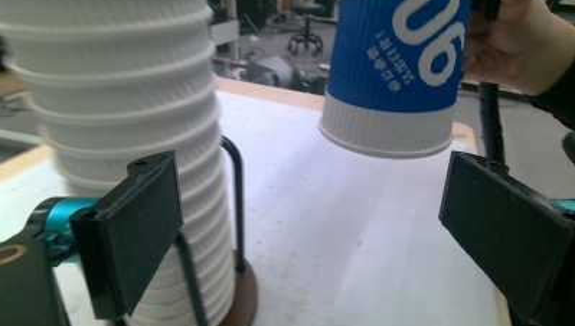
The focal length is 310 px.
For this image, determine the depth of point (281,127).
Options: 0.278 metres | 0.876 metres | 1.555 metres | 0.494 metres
0.494 metres
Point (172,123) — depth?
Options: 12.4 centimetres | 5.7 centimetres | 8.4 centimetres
12.4 centimetres
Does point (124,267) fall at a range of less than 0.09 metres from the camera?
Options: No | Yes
Yes
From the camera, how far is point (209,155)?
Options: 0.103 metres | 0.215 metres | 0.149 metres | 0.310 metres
0.149 metres
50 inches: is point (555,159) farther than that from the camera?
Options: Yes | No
Yes
